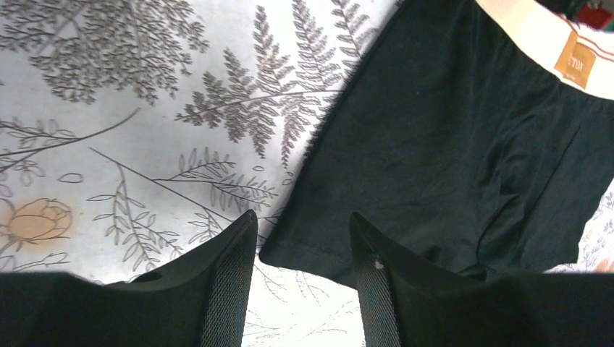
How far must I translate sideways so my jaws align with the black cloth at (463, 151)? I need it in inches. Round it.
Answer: 4in right, more or less.
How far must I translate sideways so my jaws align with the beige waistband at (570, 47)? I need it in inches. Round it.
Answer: 7in right, more or less.
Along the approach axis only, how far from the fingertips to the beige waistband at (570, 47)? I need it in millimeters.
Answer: That'd be 119mm.
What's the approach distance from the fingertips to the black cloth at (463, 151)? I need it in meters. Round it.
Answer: About 0.05m along the axis.
